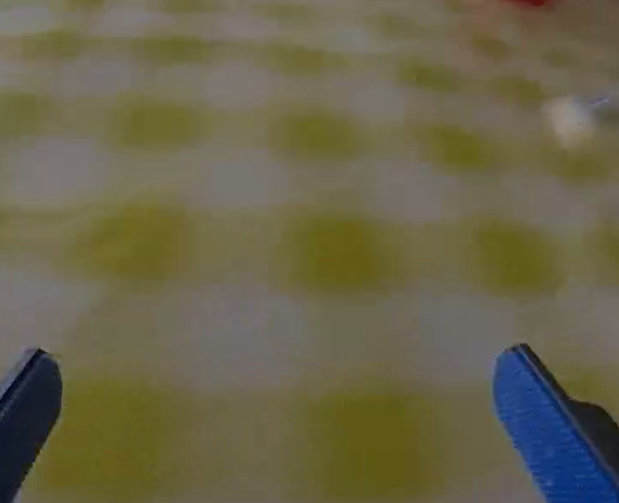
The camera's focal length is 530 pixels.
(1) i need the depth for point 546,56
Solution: Depth: 57 cm.
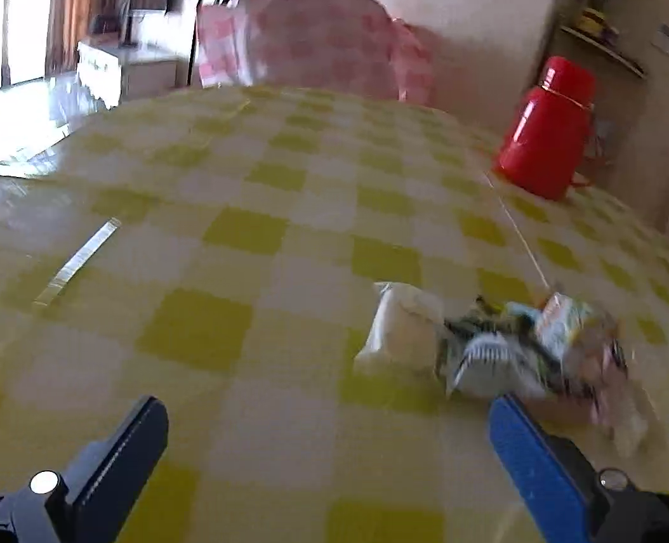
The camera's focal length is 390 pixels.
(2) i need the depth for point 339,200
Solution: Depth: 38 cm.
